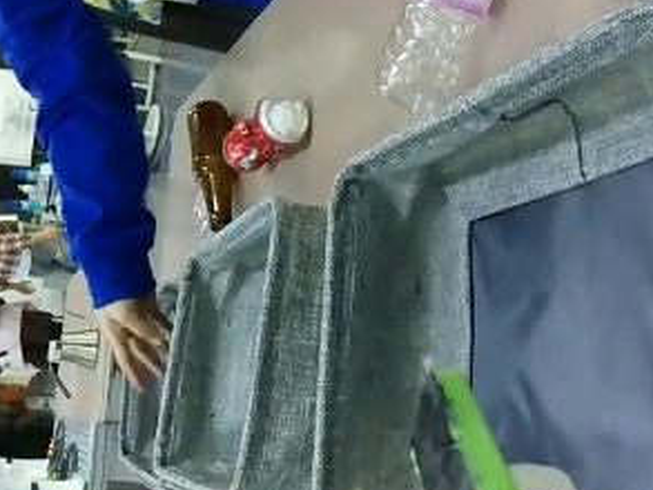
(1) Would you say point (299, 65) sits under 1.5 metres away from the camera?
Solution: Yes
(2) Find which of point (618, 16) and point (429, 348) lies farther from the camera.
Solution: Point (429, 348)
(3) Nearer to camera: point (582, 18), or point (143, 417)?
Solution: Point (582, 18)
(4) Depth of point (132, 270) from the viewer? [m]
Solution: 0.867 metres
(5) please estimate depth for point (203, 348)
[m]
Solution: 0.806 metres
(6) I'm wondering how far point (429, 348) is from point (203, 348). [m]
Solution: 0.357 metres
